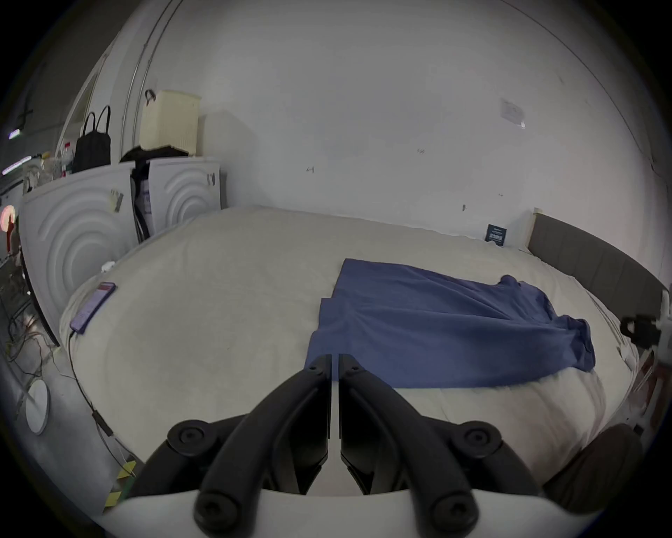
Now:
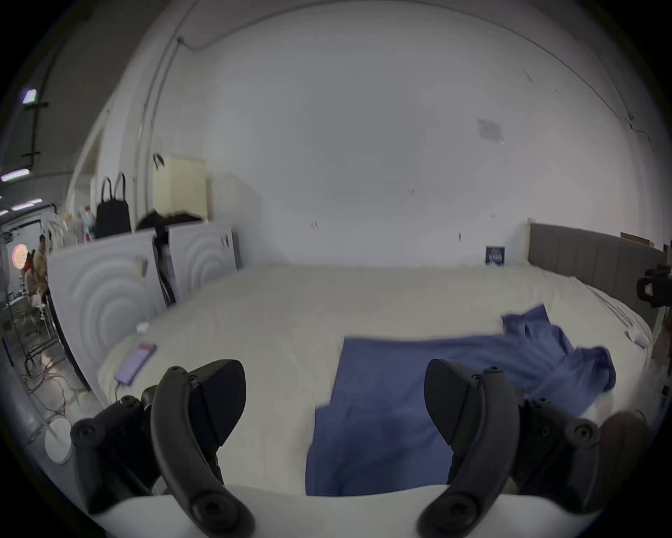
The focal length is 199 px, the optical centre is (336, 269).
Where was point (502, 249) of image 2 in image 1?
[504, 231]
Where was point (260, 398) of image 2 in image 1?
[220, 354]
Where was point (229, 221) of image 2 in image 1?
[218, 158]
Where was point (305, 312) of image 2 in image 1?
[290, 255]
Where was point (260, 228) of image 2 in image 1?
[251, 168]
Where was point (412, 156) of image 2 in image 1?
[427, 115]
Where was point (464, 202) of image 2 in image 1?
[474, 174]
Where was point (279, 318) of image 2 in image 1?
[259, 258]
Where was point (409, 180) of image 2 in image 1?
[420, 138]
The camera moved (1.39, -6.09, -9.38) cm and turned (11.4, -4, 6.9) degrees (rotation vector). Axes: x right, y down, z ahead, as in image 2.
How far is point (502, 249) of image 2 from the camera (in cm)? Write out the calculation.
In image 1: (504, 231)
Lens distortion: too large to triangulate
Estimated depth ~ 114.0 cm
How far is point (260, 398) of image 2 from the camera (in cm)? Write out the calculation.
In image 1: (220, 354)
Lens distortion: too large to triangulate
Estimated depth ~ 30.4 cm
